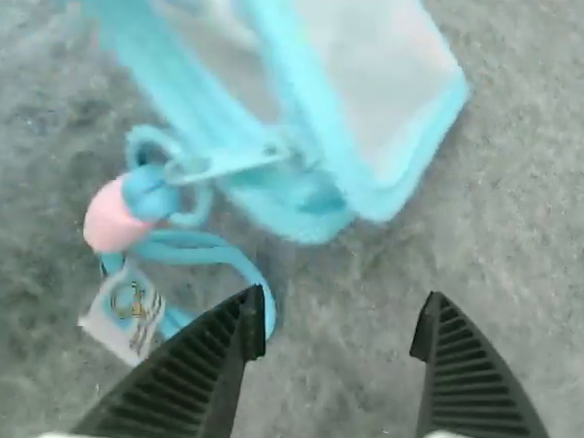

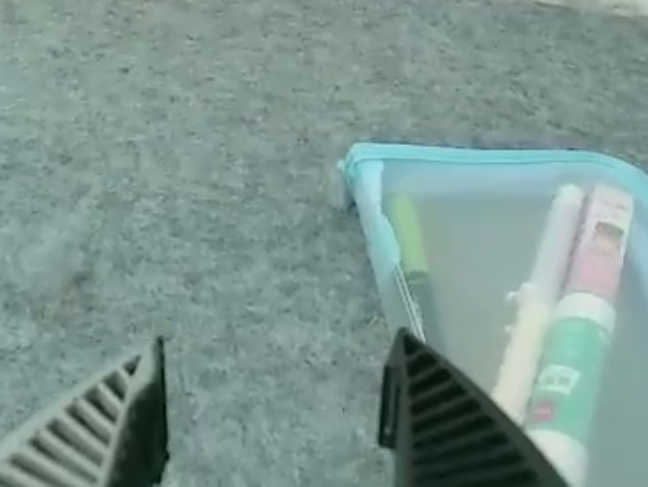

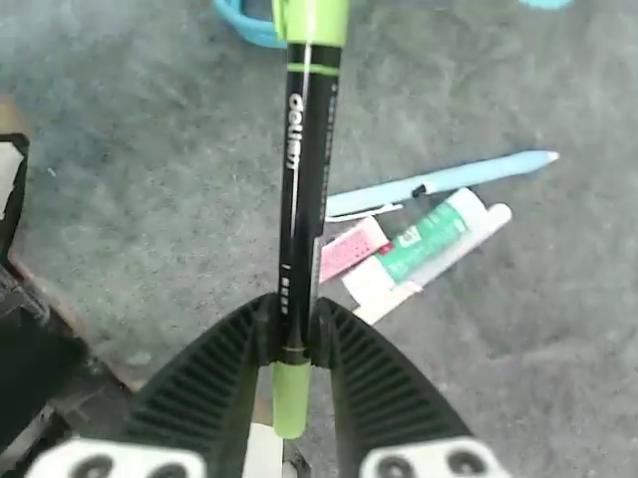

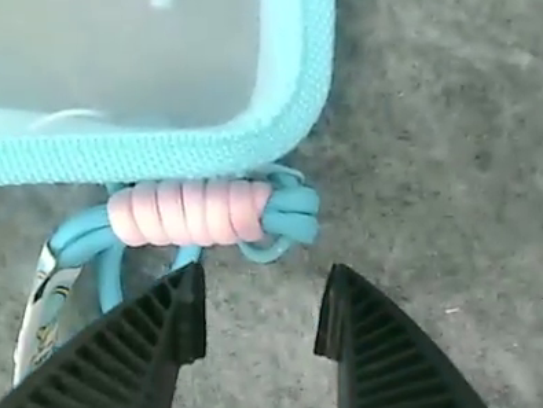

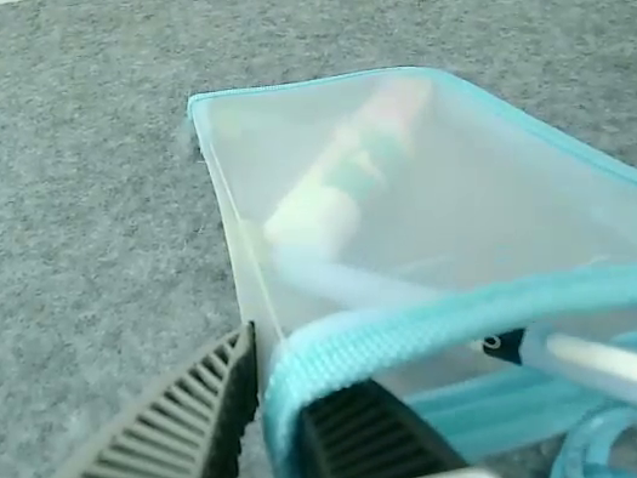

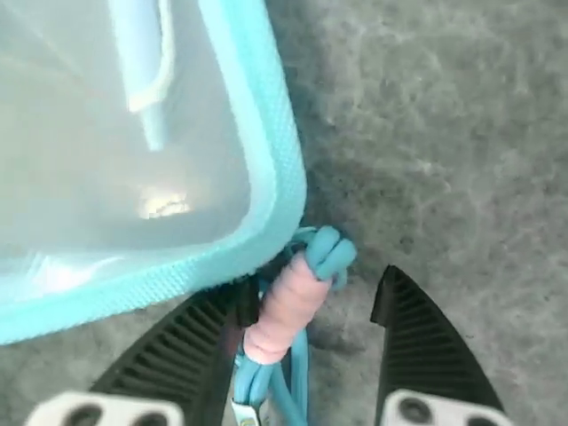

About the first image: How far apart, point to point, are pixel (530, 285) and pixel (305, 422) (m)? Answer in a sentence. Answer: The distance is about 0.134m.
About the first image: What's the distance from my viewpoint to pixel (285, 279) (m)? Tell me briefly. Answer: Looks like 0.204m.
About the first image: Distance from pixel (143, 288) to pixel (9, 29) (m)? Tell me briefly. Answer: approx 0.132m
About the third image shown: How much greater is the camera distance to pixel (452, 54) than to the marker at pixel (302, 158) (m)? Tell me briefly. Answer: Around 0.122m, I think.
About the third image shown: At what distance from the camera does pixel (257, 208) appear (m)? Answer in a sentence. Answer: Pixel (257, 208) sits about 0.238m away.
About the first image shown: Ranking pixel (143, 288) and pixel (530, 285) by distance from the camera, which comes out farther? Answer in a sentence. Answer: My answer is pixel (530, 285).
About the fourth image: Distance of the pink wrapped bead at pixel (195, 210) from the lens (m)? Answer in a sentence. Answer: Its depth is about 0.140m.
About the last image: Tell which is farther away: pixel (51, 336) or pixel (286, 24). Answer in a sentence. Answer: The farther one is pixel (51, 336).
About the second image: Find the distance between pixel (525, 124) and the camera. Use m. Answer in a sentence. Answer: I'd estimate 0.327m.
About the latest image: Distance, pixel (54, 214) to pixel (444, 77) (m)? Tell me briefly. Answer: Straight line: 0.123m.
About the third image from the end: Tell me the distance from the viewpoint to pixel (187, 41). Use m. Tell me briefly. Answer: About 0.148m.
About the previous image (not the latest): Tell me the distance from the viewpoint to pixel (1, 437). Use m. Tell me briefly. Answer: 0.181m or so.
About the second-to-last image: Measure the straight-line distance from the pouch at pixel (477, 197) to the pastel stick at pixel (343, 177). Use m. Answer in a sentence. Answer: I'd say 0.050m.
